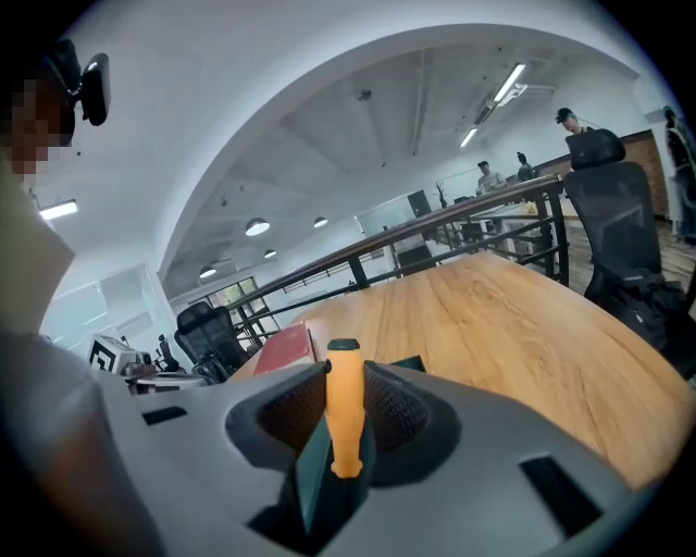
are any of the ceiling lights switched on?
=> yes, they are
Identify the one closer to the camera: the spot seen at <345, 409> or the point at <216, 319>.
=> the spot seen at <345, 409>
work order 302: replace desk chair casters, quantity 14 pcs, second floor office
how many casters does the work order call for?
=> 14 pcs
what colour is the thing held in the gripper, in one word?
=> orange
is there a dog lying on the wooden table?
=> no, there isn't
